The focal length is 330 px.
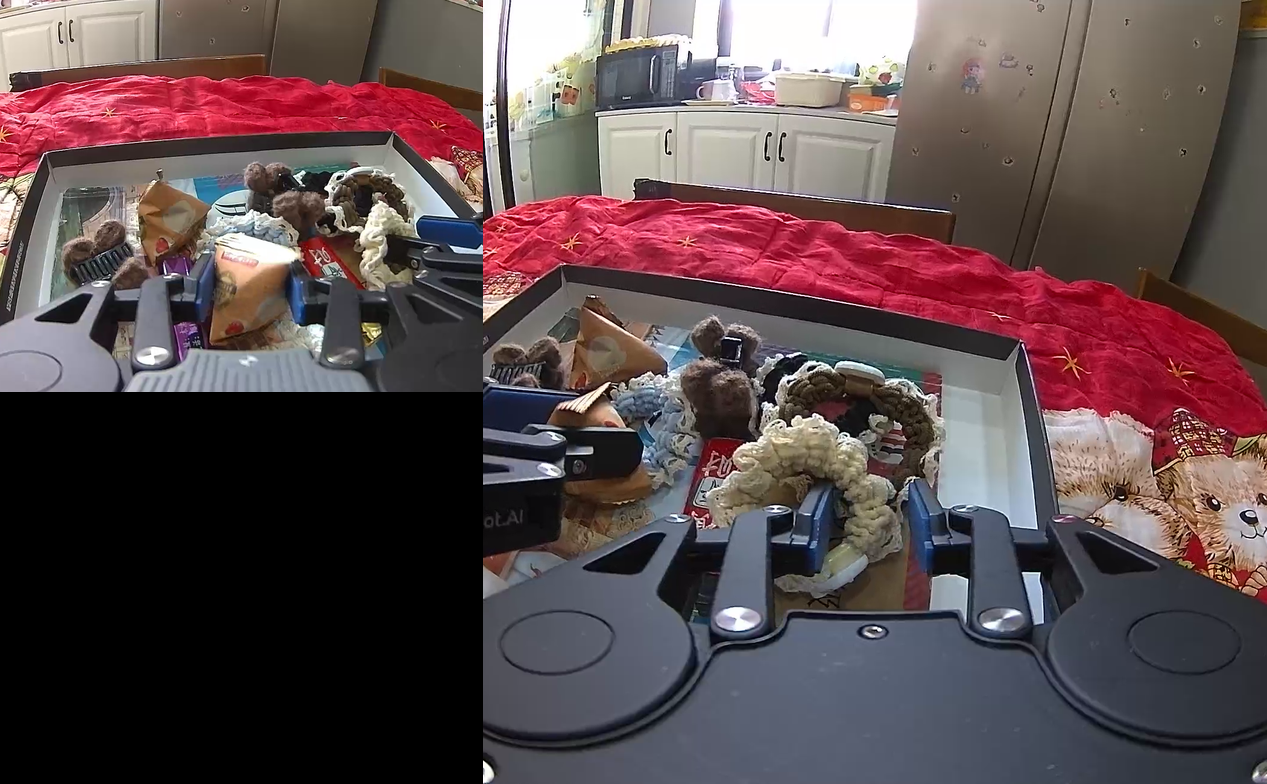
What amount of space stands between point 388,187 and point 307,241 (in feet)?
0.267

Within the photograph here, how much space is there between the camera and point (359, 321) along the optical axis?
74 mm

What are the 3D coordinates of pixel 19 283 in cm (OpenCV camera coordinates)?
(-12.6, 5.1, 14.9)

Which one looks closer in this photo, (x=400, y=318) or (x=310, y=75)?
(x=400, y=318)

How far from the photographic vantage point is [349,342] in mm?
65

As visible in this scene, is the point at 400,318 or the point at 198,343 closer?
the point at 400,318

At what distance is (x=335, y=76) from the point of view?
1.343m

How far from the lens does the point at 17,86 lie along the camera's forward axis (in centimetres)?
43.5

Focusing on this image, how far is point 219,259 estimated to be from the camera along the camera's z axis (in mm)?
138

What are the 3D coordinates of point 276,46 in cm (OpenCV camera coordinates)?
(13.8, -60.1, 121.1)

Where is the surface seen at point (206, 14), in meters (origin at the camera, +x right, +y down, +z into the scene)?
(-0.133, -0.674, 1.074)

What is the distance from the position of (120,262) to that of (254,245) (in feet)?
0.241

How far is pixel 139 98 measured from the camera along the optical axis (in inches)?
14.37

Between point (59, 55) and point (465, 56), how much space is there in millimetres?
1762

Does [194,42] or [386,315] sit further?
[194,42]

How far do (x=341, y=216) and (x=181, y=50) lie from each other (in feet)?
3.755

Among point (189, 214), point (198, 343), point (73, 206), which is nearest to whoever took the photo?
point (198, 343)

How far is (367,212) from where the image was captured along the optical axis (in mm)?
221

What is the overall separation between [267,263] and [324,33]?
133.4 cm

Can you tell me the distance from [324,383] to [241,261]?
8.4cm

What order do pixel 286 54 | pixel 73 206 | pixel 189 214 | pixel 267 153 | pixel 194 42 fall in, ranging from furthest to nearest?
pixel 286 54 > pixel 194 42 > pixel 267 153 > pixel 73 206 > pixel 189 214

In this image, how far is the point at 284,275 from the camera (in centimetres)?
13.0

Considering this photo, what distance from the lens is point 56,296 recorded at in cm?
16.4
